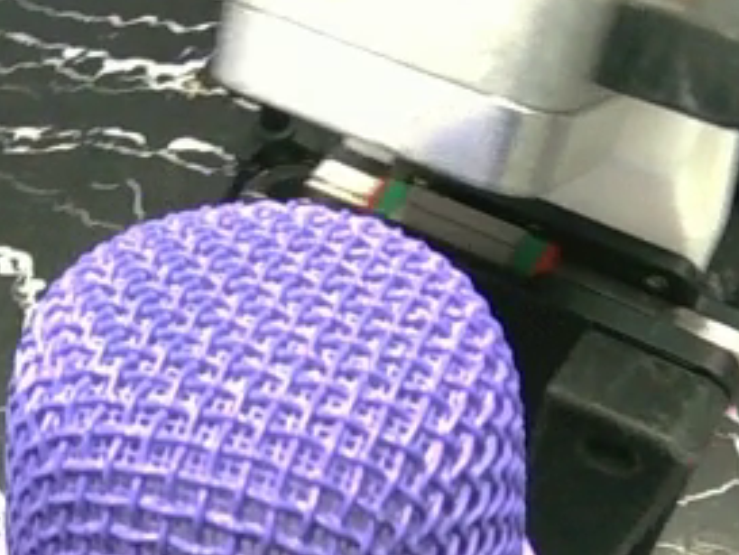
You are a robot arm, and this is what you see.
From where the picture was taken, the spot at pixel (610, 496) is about 0.154 m away.
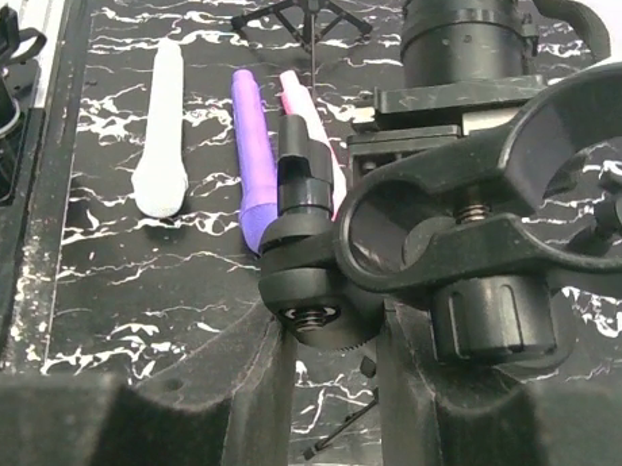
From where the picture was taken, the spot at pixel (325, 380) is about 0.441 m away.
